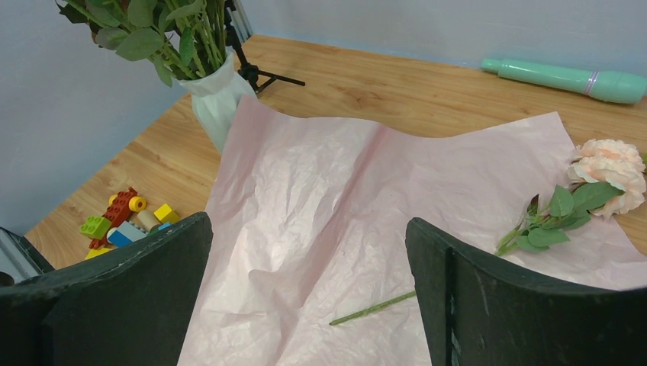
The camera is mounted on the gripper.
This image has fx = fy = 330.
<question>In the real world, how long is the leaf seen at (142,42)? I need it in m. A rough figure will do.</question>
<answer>About 0.04 m.</answer>
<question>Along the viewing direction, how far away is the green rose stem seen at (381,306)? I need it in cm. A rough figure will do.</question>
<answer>About 40 cm.</answer>
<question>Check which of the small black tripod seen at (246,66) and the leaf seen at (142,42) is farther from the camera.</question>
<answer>The small black tripod.</answer>
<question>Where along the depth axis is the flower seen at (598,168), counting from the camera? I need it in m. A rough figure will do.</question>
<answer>About 0.38 m.</answer>
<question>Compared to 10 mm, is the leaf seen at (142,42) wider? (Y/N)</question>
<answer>Y.</answer>
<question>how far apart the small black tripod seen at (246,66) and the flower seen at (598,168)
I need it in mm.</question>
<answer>About 599 mm.</answer>
